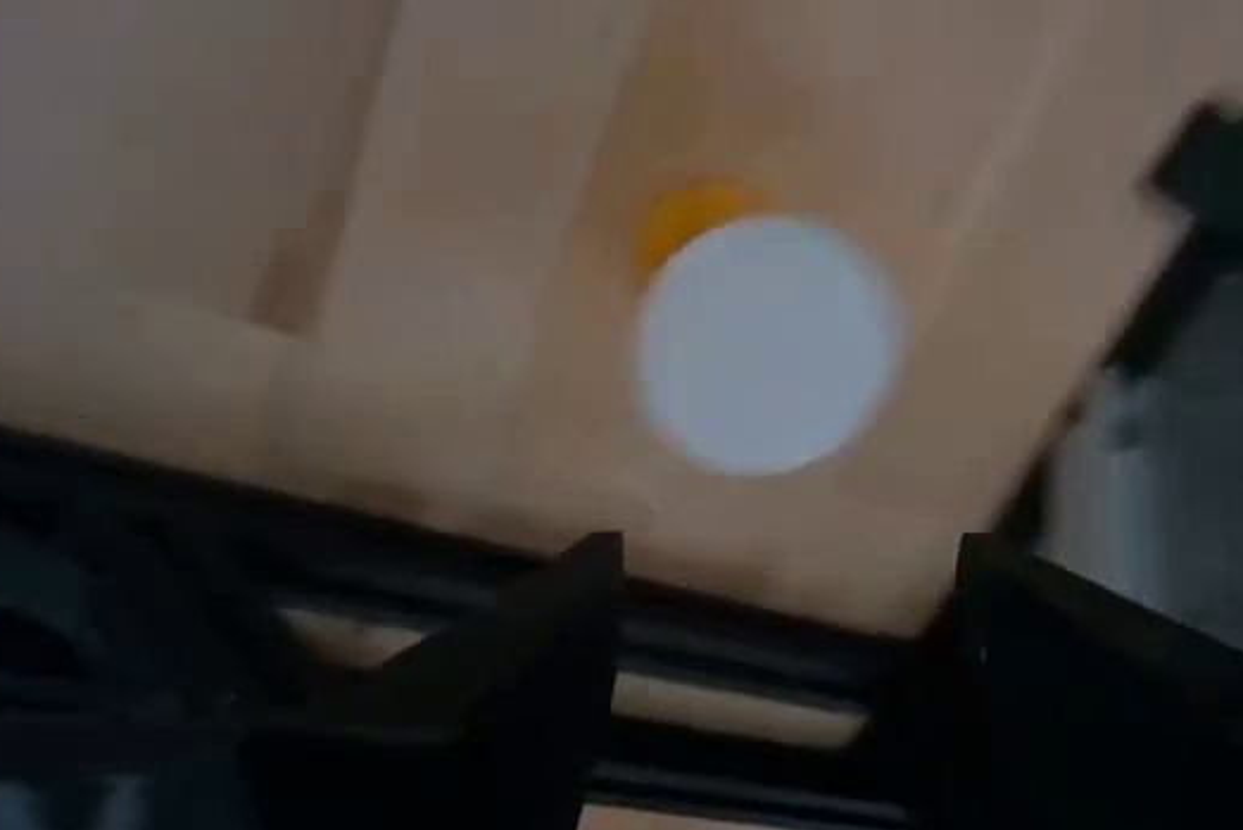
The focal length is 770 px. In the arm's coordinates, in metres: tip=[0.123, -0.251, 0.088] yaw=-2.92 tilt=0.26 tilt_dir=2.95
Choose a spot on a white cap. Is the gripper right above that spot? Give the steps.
White cap: at (766, 346)
Where the gripper would land: (744, 465)
Error right in the picture: about 0.004 m
Error up in the picture: about 0.022 m
Picture right, in the arm's axes = (cos(yaw), sin(yaw)) = (cos(-2.92), sin(-2.92)) = (-0.976, -0.220)
Picture up, in the arm's axes = (-sin(yaw), cos(yaw)) = (0.220, -0.976)
Move = error right * picture right + error up * picture up = 0.004 * (-0.976, -0.220) + 0.022 * (0.220, -0.976) = (0.001, -0.022) m
New position = tip + move = (0.123, -0.251) + (0.001, -0.022) = (0.124, -0.273) m
Distance to move = sqrt(0.001^2 + (-0.022)^2) = 0.022 m
Lined up (within 0.02 m)? 0.022 >= 0.02, so no
